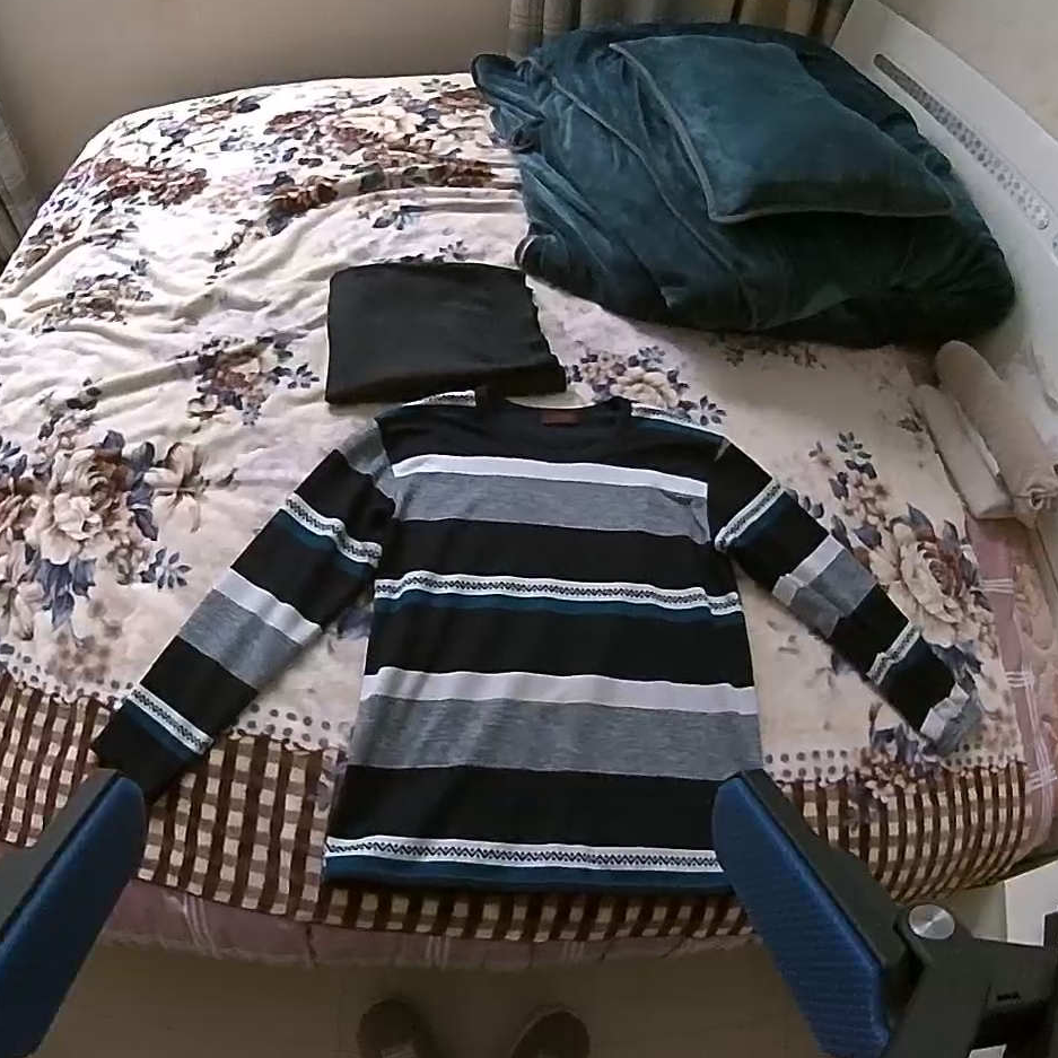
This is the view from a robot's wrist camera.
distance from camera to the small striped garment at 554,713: 66.0 centimetres.
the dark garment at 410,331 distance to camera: 88.9 centimetres.
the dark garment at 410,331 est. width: 28.3 centimetres.
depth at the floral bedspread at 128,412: 86.1 centimetres.
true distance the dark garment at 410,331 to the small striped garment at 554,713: 53.1 centimetres.
